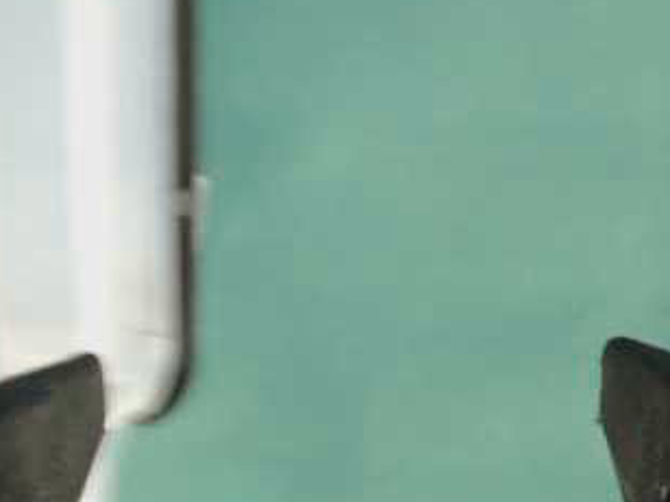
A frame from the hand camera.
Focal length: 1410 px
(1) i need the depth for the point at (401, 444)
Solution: About 408 millimetres.
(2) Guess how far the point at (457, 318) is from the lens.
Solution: About 394 millimetres.
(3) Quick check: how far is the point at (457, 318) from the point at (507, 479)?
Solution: About 53 millimetres.
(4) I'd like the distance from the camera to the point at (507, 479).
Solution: About 410 millimetres.
